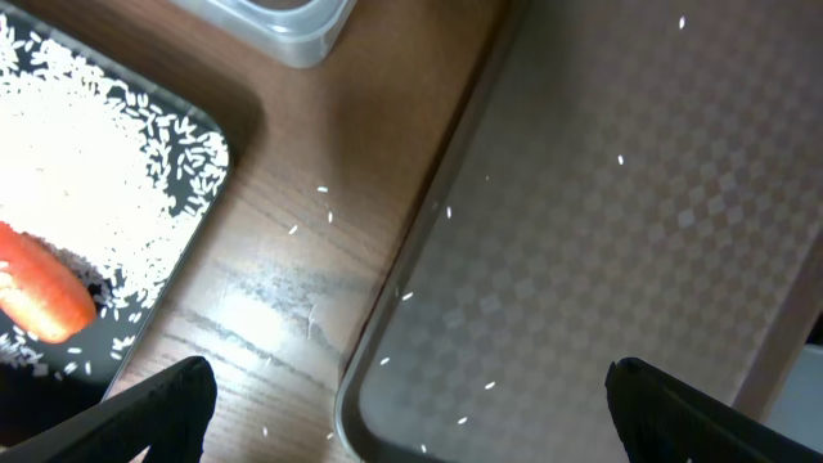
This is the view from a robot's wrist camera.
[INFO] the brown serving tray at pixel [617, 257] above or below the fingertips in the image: Above
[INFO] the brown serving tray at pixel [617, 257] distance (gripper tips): 0.23 metres
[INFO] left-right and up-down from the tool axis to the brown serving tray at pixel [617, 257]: Right 0.14 metres, down 0.07 metres
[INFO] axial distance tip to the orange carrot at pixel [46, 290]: 0.10 metres
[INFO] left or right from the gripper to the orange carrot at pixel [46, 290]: Left
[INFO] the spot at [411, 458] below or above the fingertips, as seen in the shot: Below
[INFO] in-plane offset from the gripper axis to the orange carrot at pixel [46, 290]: Left 0.18 metres, down 0.04 metres
